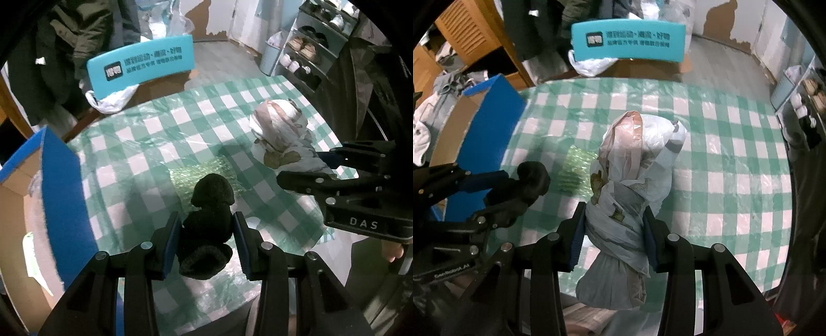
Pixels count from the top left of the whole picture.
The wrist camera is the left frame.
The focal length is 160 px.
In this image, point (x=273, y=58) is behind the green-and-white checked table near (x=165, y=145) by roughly 642 mm.
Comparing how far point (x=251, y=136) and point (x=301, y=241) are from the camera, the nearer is point (x=301, y=241).
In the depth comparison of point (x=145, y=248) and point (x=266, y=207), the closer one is point (x=145, y=248).
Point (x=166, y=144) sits 274 mm from the camera.
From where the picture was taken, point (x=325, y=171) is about 117 mm away.
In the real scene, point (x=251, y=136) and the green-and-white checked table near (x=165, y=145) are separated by 175 mm, point to point.
